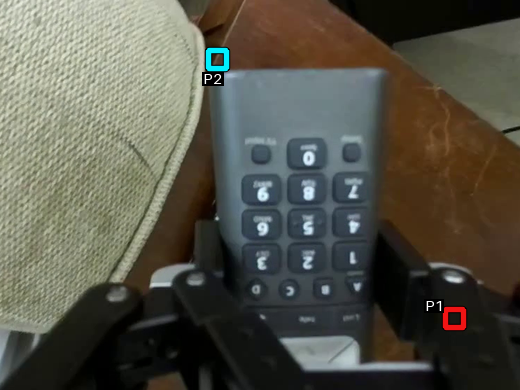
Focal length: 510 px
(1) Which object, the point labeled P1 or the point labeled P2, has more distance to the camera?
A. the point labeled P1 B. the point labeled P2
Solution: B. the point labeled P2
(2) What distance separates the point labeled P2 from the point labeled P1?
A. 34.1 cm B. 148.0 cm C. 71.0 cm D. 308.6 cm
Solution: A. 34.1 cm
